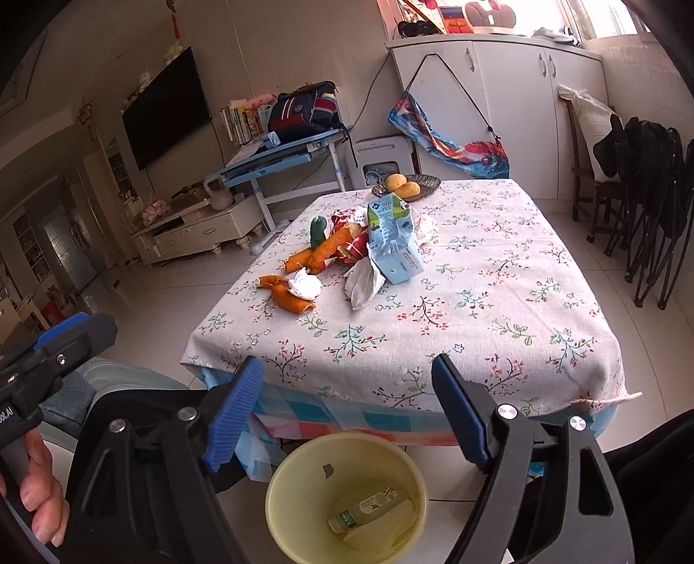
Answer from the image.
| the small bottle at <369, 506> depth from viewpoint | 38.3 cm |
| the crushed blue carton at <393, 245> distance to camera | 27.8 cm |
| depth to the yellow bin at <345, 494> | 42.4 cm |
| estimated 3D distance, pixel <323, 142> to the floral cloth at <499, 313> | 123.5 cm |
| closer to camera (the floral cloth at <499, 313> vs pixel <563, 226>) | the floral cloth at <499, 313> |
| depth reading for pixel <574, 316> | 18.1 cm |
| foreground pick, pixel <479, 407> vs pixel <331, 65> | pixel <479, 407> |
